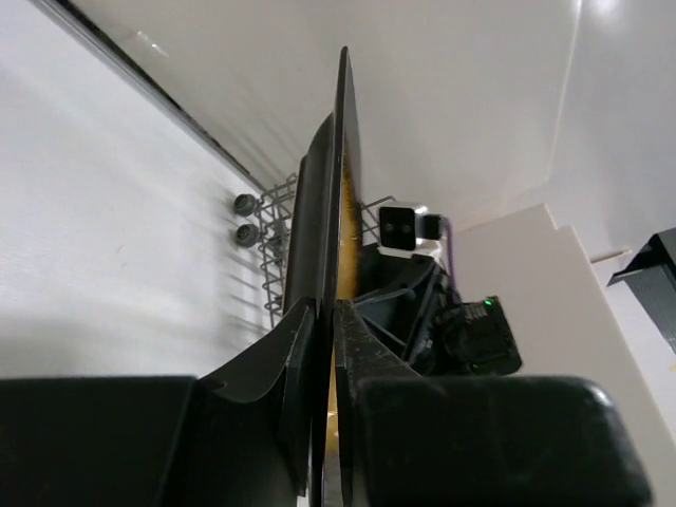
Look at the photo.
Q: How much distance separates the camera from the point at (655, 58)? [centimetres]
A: approximately 70 cm
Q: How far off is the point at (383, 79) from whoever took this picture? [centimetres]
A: approximately 61 cm
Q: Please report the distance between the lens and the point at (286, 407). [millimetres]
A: approximately 69 mm
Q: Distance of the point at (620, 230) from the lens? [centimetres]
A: approximately 136 cm
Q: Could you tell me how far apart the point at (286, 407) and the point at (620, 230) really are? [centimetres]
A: approximately 160 cm
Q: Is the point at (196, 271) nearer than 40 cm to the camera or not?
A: no
